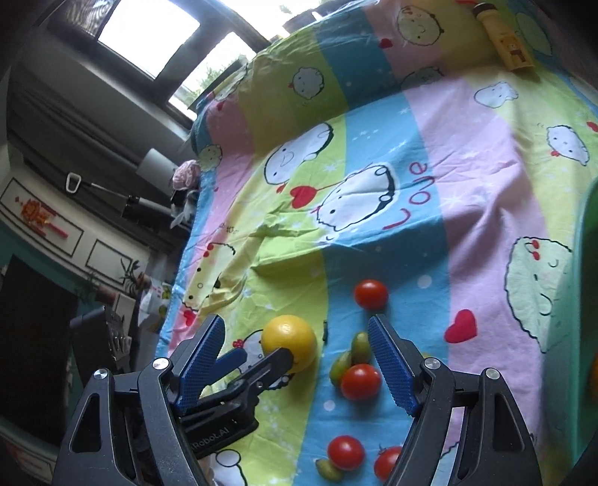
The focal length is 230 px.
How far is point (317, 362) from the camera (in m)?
0.203
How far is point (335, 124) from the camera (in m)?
0.368
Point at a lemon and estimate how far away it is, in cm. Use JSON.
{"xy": [291, 333], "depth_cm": 18.7}
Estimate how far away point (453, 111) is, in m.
0.209
